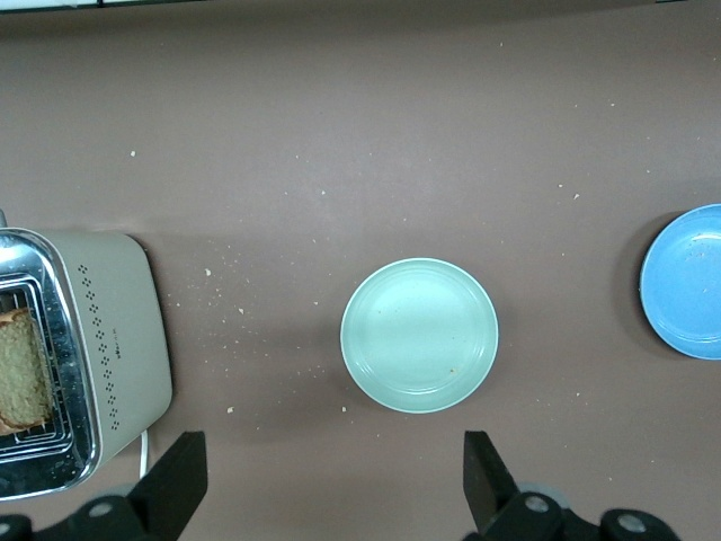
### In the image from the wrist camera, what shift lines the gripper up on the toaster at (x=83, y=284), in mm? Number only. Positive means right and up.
(-258, 31)

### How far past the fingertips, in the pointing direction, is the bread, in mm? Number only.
214

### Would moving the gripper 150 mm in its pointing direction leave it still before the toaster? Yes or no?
yes

